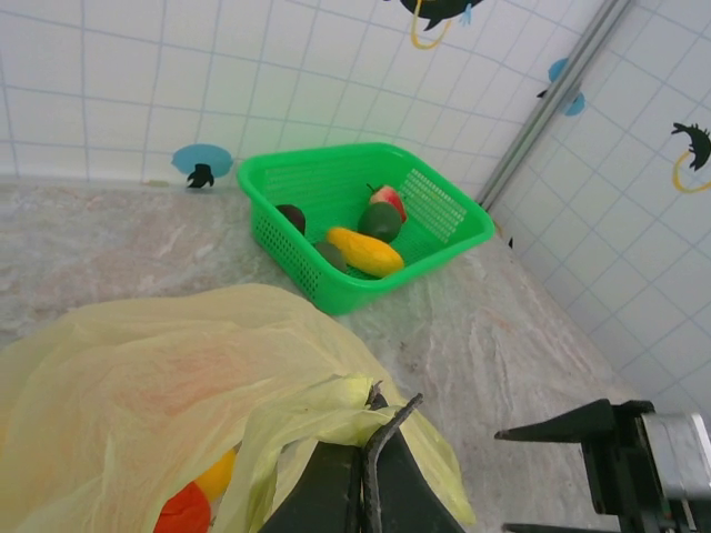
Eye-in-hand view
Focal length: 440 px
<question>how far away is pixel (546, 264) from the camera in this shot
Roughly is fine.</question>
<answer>About 901 millimeters.</answer>
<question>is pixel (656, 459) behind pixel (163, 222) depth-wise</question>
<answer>No.</answer>
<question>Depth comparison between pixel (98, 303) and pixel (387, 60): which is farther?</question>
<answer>Pixel (387, 60).</answer>
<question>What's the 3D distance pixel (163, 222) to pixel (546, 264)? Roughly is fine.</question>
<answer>About 729 millimeters.</answer>
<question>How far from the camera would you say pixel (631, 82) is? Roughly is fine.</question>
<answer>About 750 millimeters.</answer>
